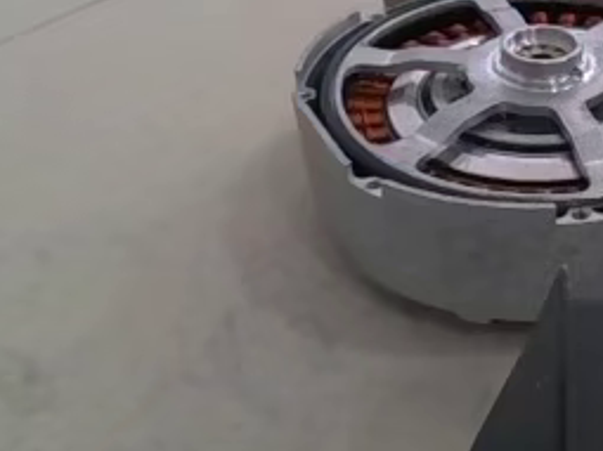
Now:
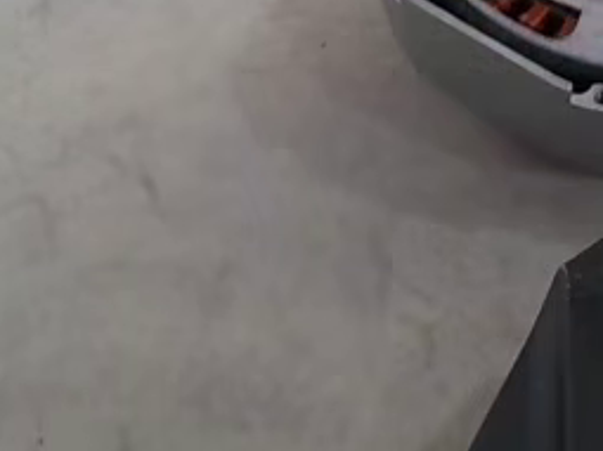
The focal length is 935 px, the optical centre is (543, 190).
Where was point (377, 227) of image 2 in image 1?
out of view
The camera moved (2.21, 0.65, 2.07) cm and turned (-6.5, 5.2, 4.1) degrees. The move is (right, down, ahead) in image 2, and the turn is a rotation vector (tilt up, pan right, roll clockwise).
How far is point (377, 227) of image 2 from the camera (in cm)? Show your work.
In image 1: out of view, so can't triangulate
Estimated depth ≈ 12.7 cm
